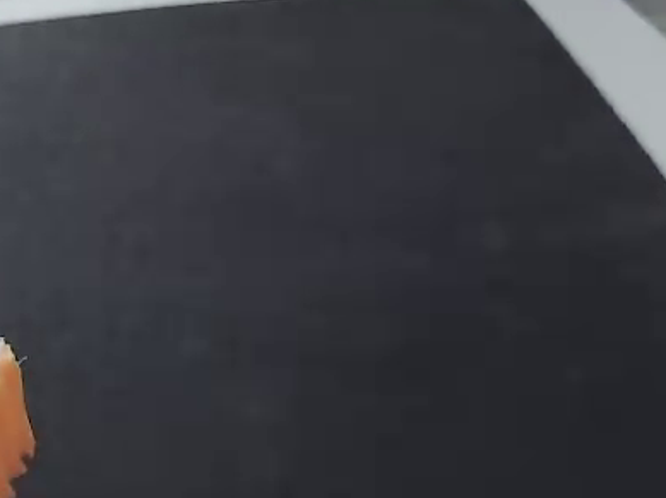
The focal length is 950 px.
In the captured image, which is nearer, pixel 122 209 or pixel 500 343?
pixel 500 343

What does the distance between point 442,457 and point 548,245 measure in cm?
18.0

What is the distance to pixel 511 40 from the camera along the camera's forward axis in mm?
808

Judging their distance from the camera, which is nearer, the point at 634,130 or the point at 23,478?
the point at 23,478

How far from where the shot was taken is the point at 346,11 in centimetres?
89.3

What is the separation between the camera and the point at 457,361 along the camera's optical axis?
0.431m

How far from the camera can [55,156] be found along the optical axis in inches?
25.16

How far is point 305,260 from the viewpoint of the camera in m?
0.510

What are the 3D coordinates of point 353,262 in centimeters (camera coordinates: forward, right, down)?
(50.8, 1.1, 0.7)

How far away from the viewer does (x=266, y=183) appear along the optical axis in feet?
1.929

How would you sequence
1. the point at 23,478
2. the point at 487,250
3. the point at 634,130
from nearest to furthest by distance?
the point at 23,478 < the point at 487,250 < the point at 634,130

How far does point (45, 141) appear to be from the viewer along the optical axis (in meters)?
0.663

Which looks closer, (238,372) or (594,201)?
(238,372)

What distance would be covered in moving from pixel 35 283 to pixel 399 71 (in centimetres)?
36.8

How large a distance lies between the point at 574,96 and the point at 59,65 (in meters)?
0.445

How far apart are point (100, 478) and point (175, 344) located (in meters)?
0.095

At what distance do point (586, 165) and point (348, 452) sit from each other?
303mm

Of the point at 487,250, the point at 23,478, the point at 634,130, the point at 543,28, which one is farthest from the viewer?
the point at 543,28

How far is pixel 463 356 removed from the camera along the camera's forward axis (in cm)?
43.4

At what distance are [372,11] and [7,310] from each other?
1.752 feet

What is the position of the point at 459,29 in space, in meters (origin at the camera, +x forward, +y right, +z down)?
(0.834, 0.114, -0.198)

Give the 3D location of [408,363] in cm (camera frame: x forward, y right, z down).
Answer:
(43.1, 3.4, 5.3)

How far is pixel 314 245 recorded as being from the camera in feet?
1.721
